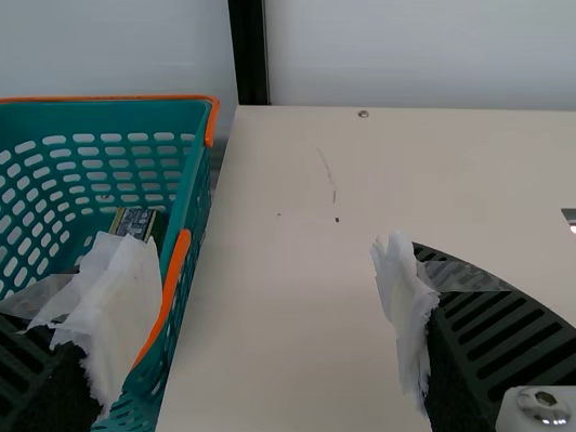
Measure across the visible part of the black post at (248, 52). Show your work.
Real size ~ 4.3 cm
Edge pixels: (232, 53), (266, 51)
Size in the image = sqrt((266 - 232)**2 + (53 - 51)**2) = 34 px
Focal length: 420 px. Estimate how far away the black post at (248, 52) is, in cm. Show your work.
Distance = focal length * real size / size in the image = 420 * 4.3 / 34 = 53.1 cm
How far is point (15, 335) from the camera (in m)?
0.087
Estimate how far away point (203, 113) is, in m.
0.494
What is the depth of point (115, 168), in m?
0.557
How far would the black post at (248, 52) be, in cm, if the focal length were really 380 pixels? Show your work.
Distance = focal length * real size / size in the image = 380 * 4.3 / 34 = 48.1 cm
